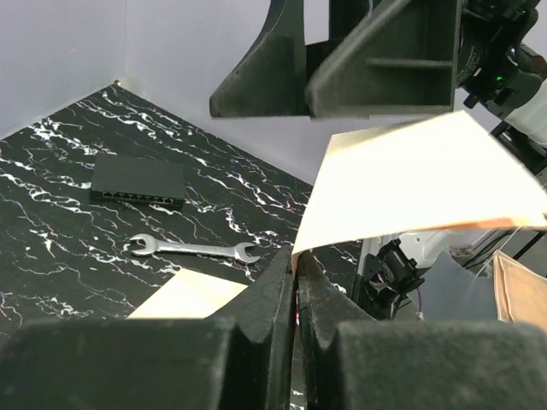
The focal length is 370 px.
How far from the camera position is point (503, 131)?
1.600 ft

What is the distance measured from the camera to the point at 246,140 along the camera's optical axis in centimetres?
93.8

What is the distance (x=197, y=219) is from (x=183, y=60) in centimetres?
40.7

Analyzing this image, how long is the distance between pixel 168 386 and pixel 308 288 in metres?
0.070

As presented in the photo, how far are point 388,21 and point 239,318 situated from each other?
0.154m

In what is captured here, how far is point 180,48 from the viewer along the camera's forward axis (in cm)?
86.8

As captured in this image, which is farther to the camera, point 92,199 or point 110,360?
point 92,199

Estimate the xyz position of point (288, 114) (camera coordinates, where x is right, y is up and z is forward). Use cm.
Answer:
(1.1, 6.3, 25.5)

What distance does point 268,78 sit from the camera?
0.789 ft

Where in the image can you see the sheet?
(415, 179)

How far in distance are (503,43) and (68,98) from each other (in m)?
0.828

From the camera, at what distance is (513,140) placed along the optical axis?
480 millimetres

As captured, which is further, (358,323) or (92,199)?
(92,199)

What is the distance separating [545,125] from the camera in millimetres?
406

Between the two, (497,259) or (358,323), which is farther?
(497,259)

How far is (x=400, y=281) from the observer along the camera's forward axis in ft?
2.074

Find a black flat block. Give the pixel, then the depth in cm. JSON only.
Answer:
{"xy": [138, 181], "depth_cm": 70.5}

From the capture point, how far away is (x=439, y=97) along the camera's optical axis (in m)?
0.184

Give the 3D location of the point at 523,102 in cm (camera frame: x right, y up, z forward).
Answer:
(21.4, 8.7, 29.8)
